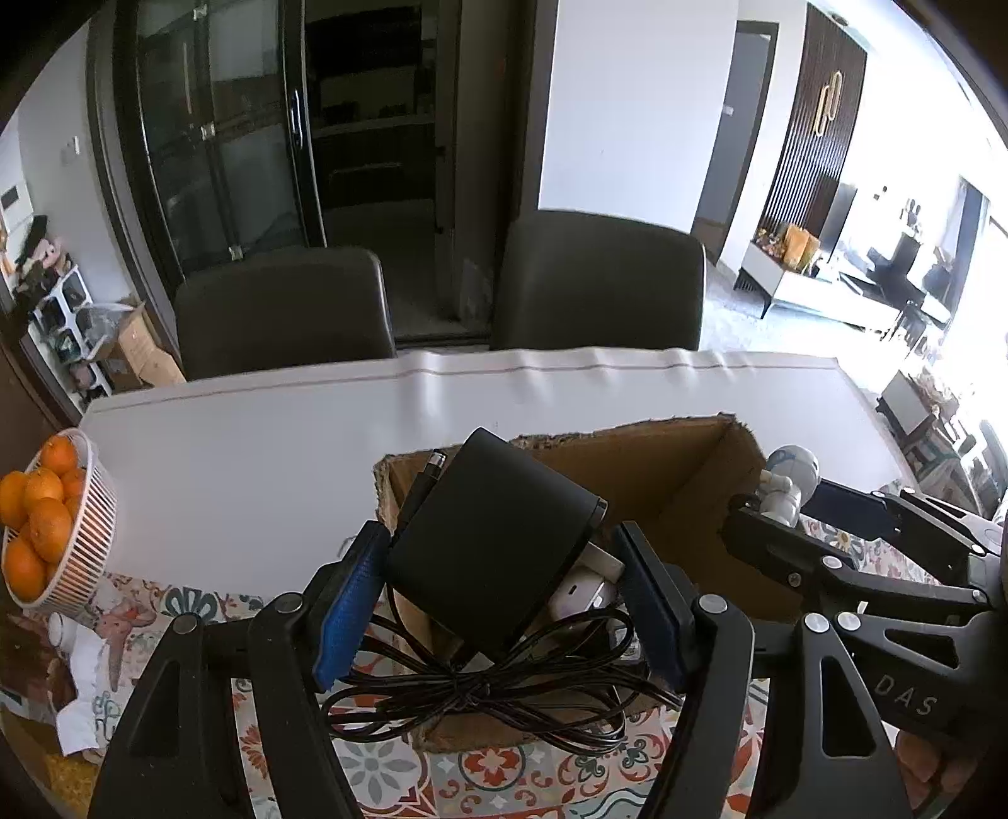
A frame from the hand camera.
- Would tapping the cardboard box near (670, 476) from the left move it closer to the middle of the image?
= no
- Which side edge of the image is the cardboard box near (670, 476) not close to, right or left?
= left
